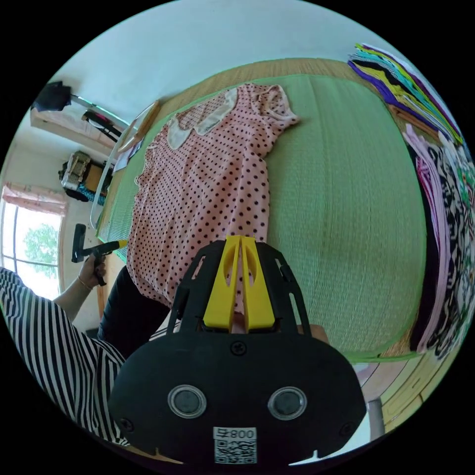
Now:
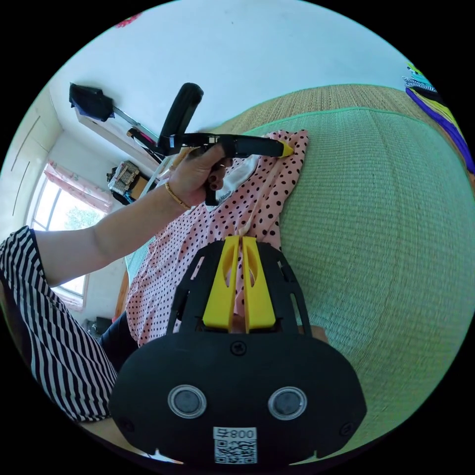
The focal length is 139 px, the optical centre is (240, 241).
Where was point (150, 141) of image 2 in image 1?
[105, 120]
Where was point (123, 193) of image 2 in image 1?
[77, 186]
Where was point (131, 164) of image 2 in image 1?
[81, 154]
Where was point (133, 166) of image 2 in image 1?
[84, 155]
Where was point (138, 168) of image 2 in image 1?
[89, 156]
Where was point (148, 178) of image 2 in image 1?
[101, 164]
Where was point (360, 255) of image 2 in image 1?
[316, 131]
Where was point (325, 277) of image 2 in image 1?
[301, 142]
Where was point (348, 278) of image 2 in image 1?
[313, 140]
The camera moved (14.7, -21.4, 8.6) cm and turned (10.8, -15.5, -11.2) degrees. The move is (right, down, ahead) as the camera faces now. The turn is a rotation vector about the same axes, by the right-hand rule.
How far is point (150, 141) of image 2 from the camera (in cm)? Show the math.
Match in image 1: (105, 120)
Lens distortion: too large to triangulate
Depth by eye ~ 131.4 cm
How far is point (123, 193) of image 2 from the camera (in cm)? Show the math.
Match in image 1: (77, 186)
Lens distortion: too large to triangulate
Depth by eye ~ 257.3 cm
